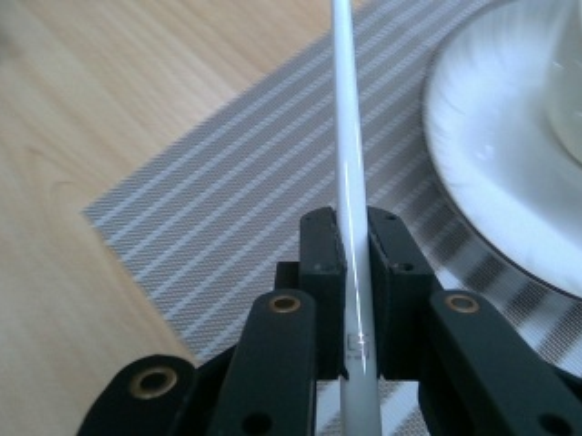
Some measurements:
Q1. Tell me the distance from the viewpoint to the spot at (24, 24). (in cm)
A1. 26.6cm

Q2. Guess how far the spot at (215, 329) is from the lens. (in cm)
A2. 19.3cm

Q3. Would you say the spot at (133, 117) lies more than 46cm from where the camera is? Return a boolean.
A3. False

Q4. Estimate the distance from the camera to the spot at (11, 322). (in cm)
A4. 19.8cm

Q5. does the camera sit more than 40cm from the spot at (250, 217)
Return a boolean.
A5. False

